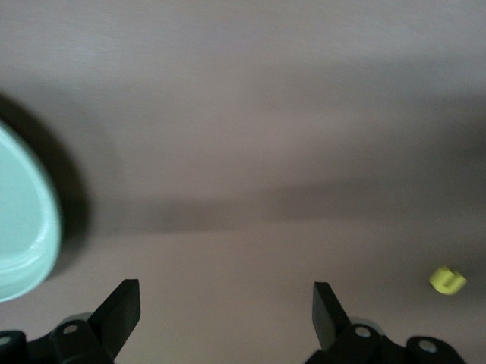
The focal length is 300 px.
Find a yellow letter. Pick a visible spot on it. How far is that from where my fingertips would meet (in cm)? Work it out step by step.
Where the fingertips would meet: pixel (226, 296), depth ≈ 16.4 cm
Yellow letter: pixel (448, 280), depth ≈ 27.7 cm
Forward = object depth − fingertip depth = 27.7 − 16.4 = 11.3 cm
Right of the fingertips ≈ 20.3 cm
Down from the fingertips ≈ 2.8 cm
Total distance = √(forward² + right² + down²) = √(11.3² + 20.3² + 2.8²) = 23.4 cm
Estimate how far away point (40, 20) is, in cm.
20.4
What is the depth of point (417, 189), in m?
0.250
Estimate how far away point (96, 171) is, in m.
0.246
